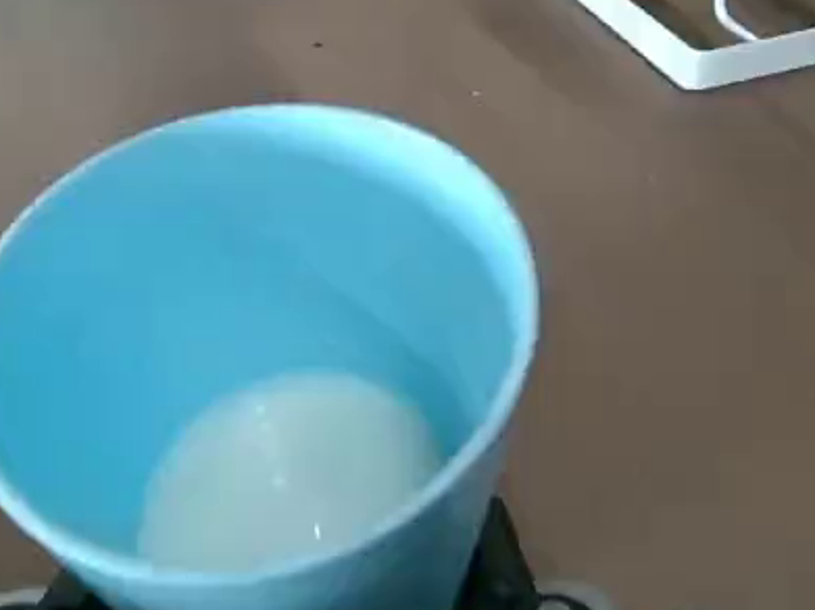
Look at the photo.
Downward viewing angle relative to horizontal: 47 deg
